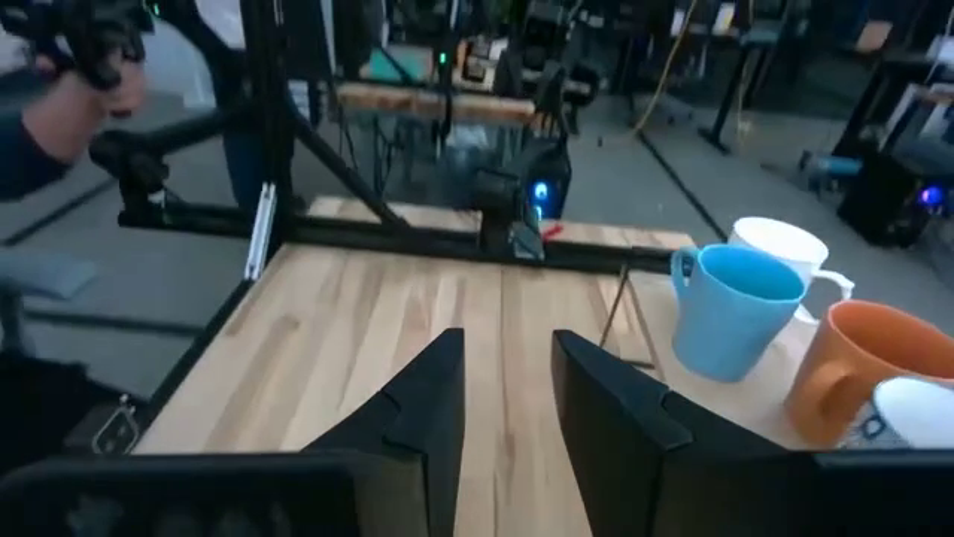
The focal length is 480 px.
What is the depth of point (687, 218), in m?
3.030
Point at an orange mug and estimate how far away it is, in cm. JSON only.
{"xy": [845, 372], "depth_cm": 32.9}
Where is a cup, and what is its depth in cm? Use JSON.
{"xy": [740, 297], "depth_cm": 37.4}
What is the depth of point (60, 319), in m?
1.686
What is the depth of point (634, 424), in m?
0.068
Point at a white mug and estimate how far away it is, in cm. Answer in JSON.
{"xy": [769, 236], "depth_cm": 48.1}
